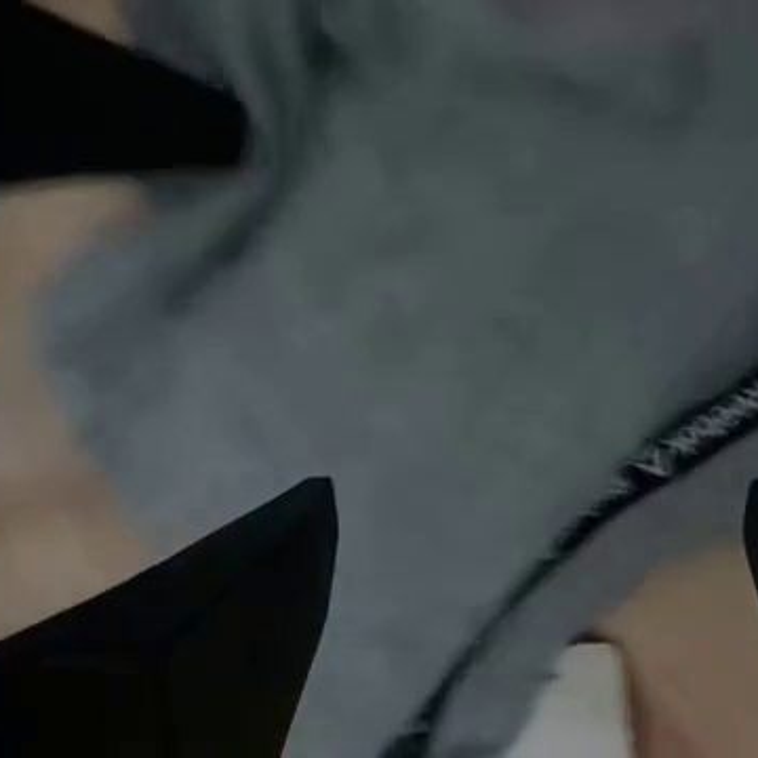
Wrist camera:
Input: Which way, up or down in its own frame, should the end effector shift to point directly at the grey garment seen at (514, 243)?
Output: The gripper should go up.
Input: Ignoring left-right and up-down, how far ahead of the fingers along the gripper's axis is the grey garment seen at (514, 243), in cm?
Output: About 8.1 cm, forward only.
